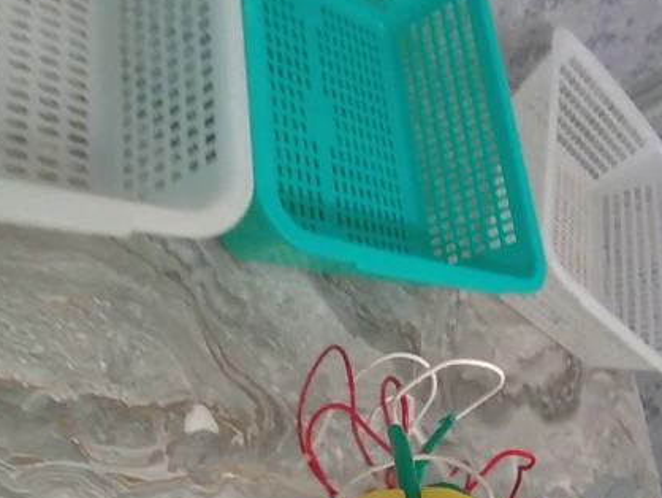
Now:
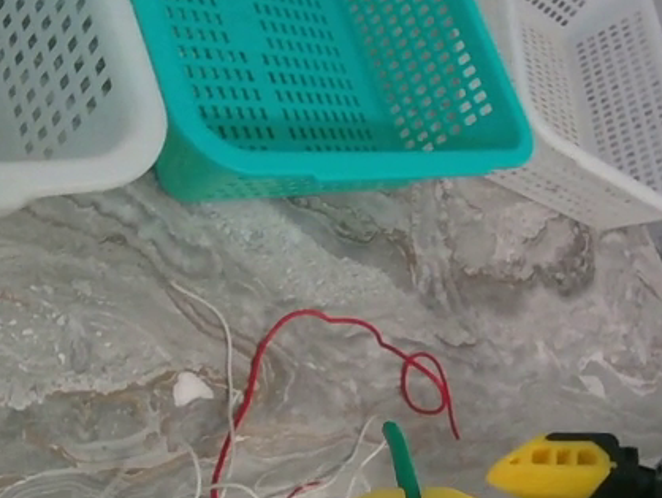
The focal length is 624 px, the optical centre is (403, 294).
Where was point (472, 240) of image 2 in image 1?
[473, 348]
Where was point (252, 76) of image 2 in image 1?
[318, 164]
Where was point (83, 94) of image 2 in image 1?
[188, 156]
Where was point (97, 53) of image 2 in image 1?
[211, 128]
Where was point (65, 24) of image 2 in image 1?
[190, 99]
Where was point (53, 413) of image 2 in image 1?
[82, 411]
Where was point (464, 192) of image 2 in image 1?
[476, 304]
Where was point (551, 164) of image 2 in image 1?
[558, 297]
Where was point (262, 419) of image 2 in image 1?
[254, 462]
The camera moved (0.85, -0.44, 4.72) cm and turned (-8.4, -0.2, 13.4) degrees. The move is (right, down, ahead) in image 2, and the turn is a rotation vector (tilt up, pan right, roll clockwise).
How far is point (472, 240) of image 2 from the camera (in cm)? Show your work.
Same point in image 1: (473, 348)
Lens distortion: small
With the camera's turn undone = (473, 348) rotated by (8.4, 0.2, -13.4) degrees = (475, 239)
Parallax in x = 475 − 472 = 3 px, too small to triangulate
Depth ≈ 52.4 cm
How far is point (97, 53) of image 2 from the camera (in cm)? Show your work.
Same point in image 1: (211, 128)
Lens distortion: small
With the camera's turn undone = (211, 128) rotated by (8.4, 0.2, -13.4) degrees = (159, 79)
Parallax in x = 159 − 97 = 62 px
Pixels from centre = 159 − 403 = -244 px
Depth = (focal length × move right − pixels from centre × move ahead) ÷ parallax = (624 × 0.85 − (-244) × 4.72) ÷ 62 = (530.4 − (-1151.68)) ÷ 62 = 1682.08 ÷ 62 = 27.1 cm
